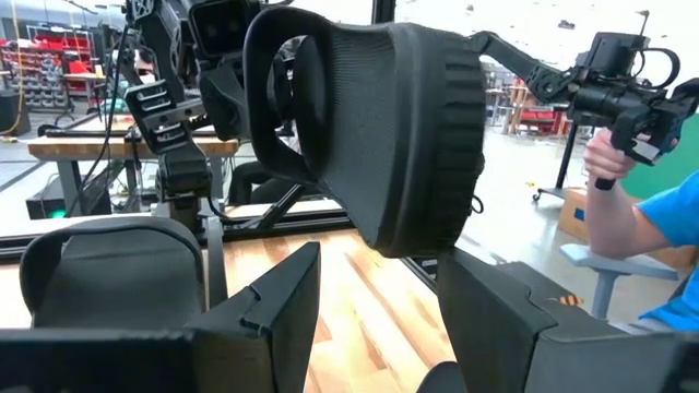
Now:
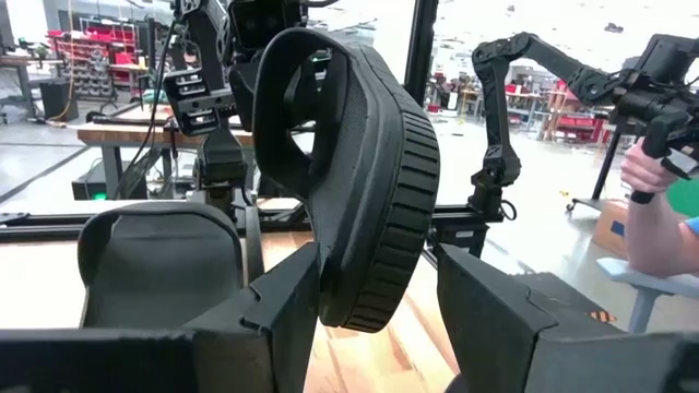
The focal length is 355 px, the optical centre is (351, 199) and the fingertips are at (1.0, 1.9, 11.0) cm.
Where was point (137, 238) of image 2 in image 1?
[89, 257]
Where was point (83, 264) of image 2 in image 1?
[27, 289]
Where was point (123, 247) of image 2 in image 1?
[75, 267]
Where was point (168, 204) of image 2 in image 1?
[123, 220]
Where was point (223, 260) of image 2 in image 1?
[185, 273]
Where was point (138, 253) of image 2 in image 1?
[91, 273]
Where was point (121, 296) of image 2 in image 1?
[73, 320]
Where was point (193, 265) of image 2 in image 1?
[152, 281]
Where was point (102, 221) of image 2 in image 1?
[50, 241]
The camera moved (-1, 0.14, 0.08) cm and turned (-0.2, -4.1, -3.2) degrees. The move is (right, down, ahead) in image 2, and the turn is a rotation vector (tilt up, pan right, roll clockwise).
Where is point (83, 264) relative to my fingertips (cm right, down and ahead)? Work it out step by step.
Same point in image 1: (27, 289)
Lens distortion: small
Corrected for the turn = (27, 289) rotated by (0.2, 4.1, 3.2) degrees = (67, 266)
Disparity in x = 67 − 83 = -16 px
Pixels from centre = 67 − 351 = -284 px
Depth = (focal length × move right − pixels from centre × move ahead) ÷ disparity = (355 × (-1) − (-284) × 0.08) ÷ (-16) = (-355 − (-22.72)) ÷ (-16) = -332.28 ÷ (-16) = 20.8 cm
Right of the camera ≈ -15.9 cm
Down from the camera ≈ 3.9 cm
From the fingertips = (right, down, depth) − fingertips = (-15.9, 3.9, 20.8) − (1.0, 1.9, 11.0) = (-16.9, 2.0, 9.8) cm
Between the fingers? no
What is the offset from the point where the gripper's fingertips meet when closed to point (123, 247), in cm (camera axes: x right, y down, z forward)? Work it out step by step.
Same point in image 1: (75, 267)
Lens distortion: small, but the parallax is too slight for a reliable depth
Depth by eye ≈ 23.6 cm
Right of the camera = (x − centre x) × depth ÷ focal length = (123 − 351) × 23.6 ÷ 355 = -15.2 cm
Down from the camera = (y − centre y) × depth ÷ focal length = (247 − 199) × 23.6 ÷ 355 = 3.2 cm
From the fingertips = (right, down, depth) − fingertips = (-15.2, 3.2, 23.6) − (1.0, 1.9, 11.0) = (-16.2, 1.3, 12.6) cm
Between the fingers? no
